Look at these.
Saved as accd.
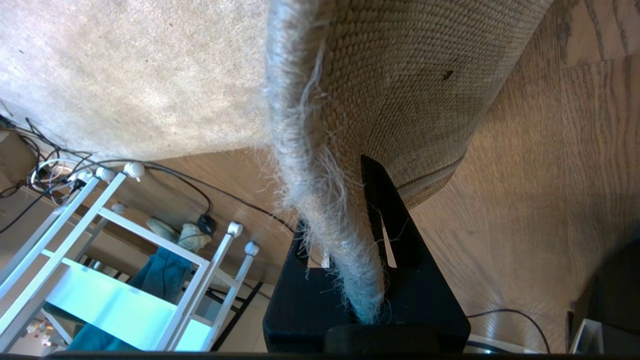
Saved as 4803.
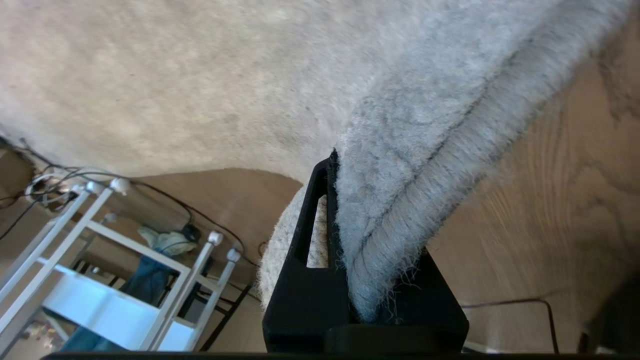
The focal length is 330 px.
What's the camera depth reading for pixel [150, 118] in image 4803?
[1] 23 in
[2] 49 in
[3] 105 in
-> [1]
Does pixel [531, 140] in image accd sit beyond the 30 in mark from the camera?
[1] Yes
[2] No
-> [2]
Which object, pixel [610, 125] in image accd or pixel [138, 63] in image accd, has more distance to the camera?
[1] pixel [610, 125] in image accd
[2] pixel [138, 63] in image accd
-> [2]
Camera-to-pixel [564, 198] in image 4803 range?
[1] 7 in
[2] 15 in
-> [2]
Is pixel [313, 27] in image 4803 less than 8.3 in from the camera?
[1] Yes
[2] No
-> [2]
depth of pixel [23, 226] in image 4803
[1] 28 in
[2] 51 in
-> [2]
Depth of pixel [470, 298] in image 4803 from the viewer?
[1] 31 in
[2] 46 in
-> [1]
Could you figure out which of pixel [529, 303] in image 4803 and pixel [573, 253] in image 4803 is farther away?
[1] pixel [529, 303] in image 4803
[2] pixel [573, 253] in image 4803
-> [1]
